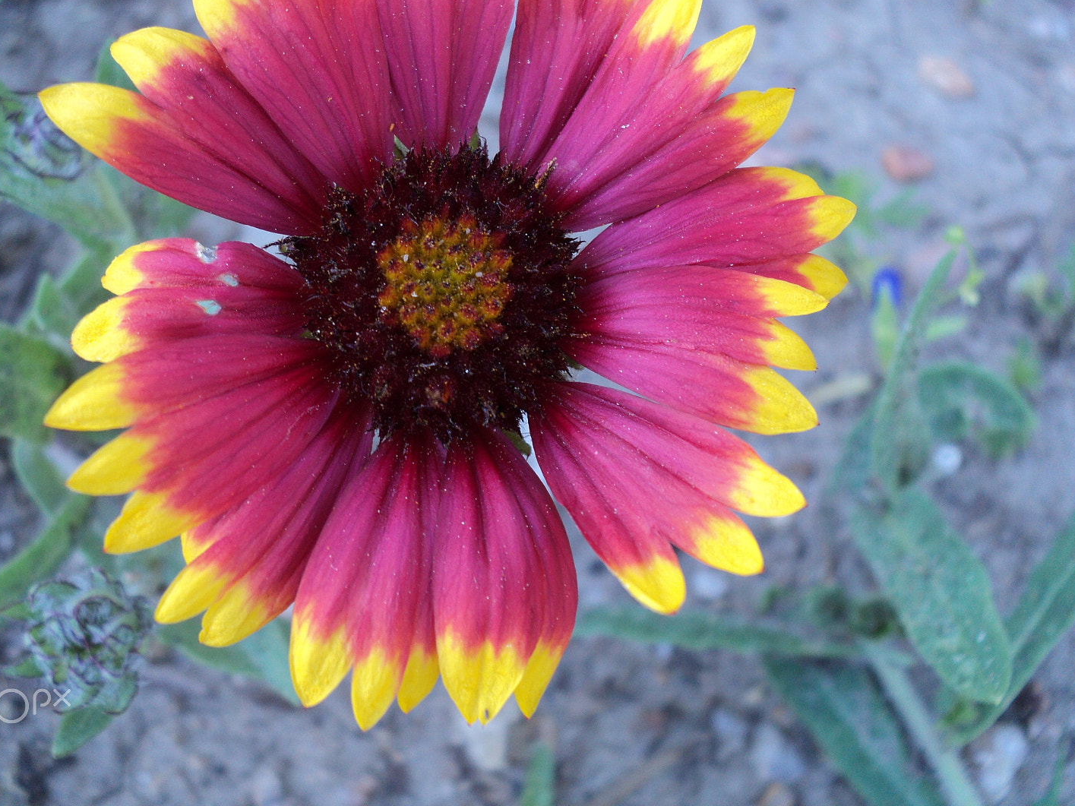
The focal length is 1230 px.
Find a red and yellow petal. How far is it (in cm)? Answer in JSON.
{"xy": [366, 583], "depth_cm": 9.6}
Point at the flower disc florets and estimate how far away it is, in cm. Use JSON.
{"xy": [441, 291], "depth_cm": 10.7}
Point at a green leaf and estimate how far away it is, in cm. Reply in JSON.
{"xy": [704, 631], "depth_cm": 13.2}
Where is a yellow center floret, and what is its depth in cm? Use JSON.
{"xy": [445, 282], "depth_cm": 10.8}
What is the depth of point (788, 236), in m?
0.101
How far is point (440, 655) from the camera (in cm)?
9.3
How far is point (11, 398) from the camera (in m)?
0.122
